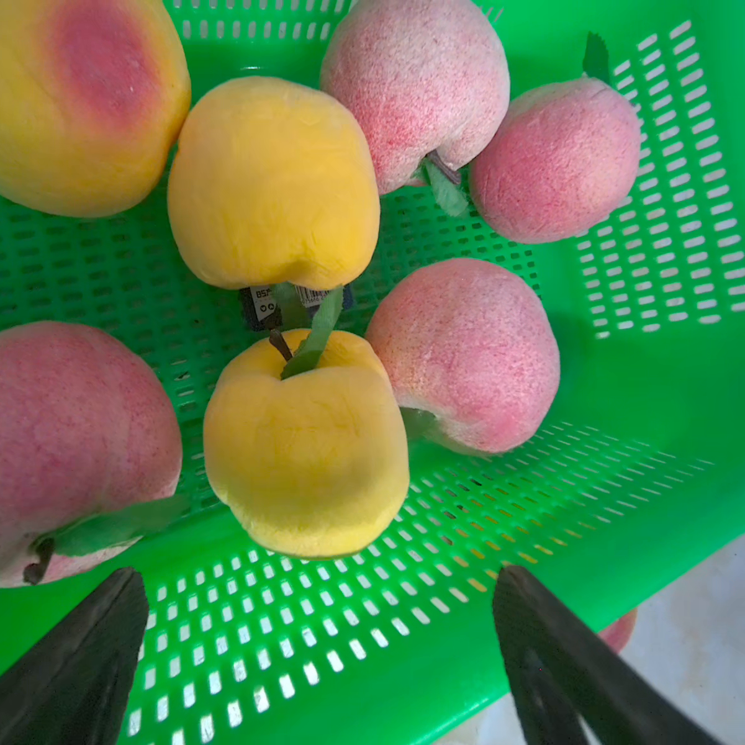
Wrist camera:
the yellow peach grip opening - 6.2 centimetres.
